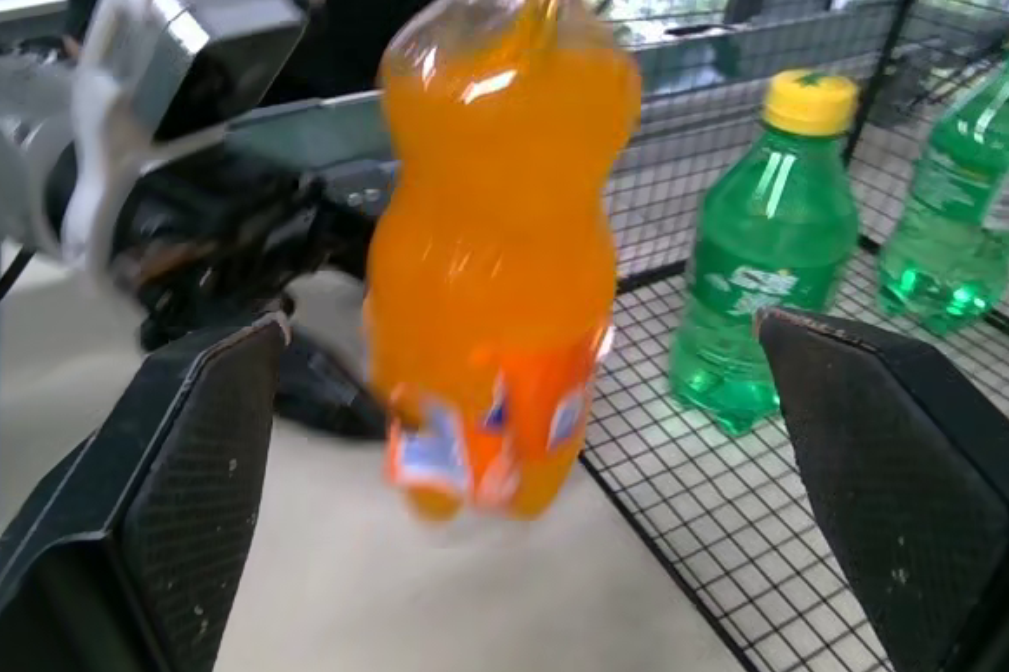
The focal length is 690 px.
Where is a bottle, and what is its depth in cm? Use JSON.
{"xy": [777, 238], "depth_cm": 25.7}
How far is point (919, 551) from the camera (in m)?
0.067
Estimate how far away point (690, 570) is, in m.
0.261
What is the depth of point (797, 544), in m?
0.270
